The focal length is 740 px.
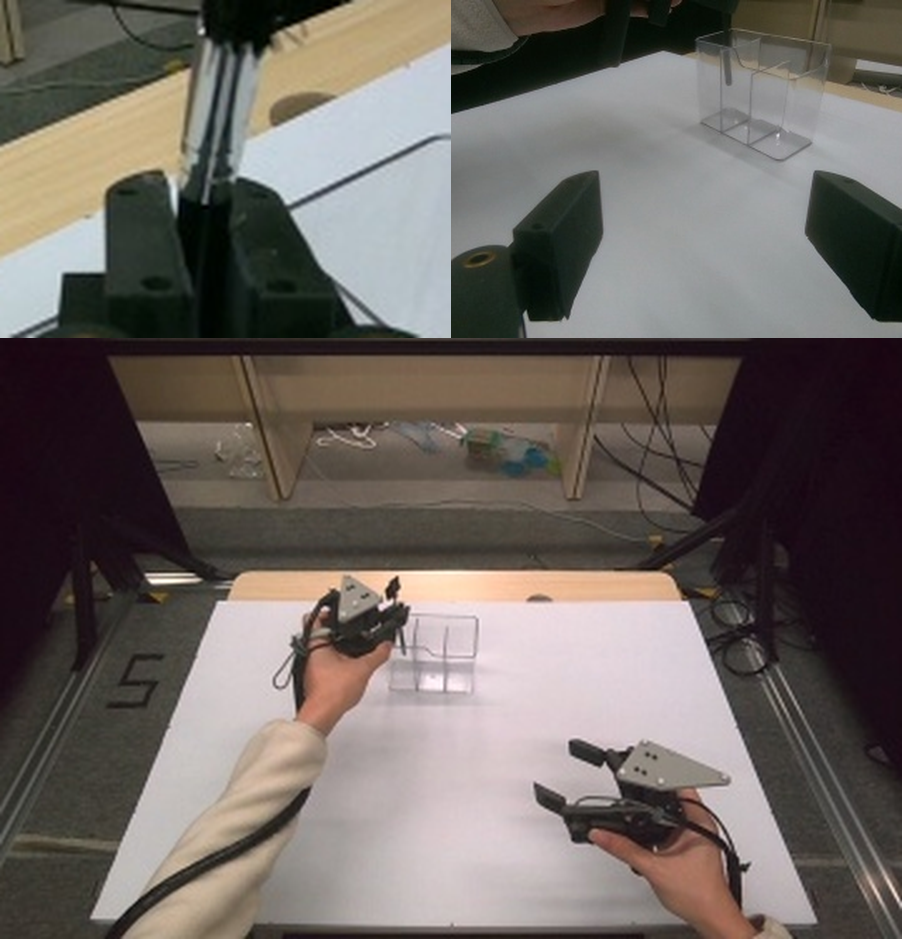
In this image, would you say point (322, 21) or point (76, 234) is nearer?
point (76, 234)

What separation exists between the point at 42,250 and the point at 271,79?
194 millimetres

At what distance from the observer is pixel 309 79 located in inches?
17.31

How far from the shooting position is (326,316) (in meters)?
0.082

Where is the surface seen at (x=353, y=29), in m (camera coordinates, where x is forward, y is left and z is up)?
(0.489, -0.079, 0.089)

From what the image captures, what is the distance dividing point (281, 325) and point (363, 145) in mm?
286

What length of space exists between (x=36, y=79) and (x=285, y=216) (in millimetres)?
1652

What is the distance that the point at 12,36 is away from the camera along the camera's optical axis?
168.8cm

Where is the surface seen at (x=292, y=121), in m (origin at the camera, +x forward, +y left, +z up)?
(0.373, -0.031, 0.023)

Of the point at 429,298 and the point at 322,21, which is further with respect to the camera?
the point at 322,21

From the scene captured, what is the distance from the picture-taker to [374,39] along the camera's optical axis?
47.9cm

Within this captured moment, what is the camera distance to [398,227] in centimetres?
19.4

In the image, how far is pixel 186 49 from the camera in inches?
70.18

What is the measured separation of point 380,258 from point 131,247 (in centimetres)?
11.9

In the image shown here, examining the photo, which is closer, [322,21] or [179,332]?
[179,332]

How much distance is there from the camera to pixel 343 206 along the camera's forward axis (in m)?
0.180

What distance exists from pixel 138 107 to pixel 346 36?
14.6 centimetres

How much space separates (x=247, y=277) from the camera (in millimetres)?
85

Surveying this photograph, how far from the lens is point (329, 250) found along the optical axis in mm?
186

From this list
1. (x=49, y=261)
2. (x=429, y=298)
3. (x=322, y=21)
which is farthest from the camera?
(x=322, y=21)

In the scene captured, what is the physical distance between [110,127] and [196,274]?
0.310m

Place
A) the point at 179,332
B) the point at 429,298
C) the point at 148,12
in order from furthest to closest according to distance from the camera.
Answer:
the point at 148,12 > the point at 429,298 > the point at 179,332

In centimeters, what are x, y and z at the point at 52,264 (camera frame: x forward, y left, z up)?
(29.1, 6.9, -3.8)
